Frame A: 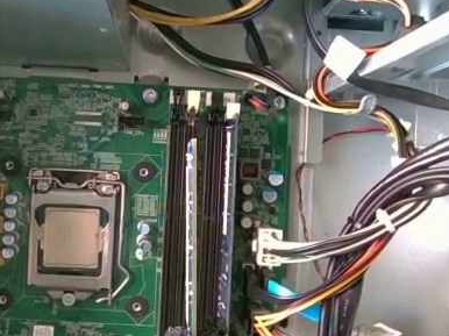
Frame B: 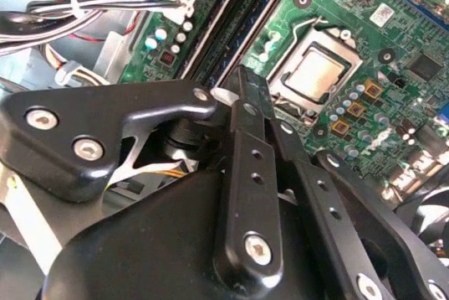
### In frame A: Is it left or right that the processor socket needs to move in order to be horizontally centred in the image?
right

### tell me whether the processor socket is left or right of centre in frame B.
right

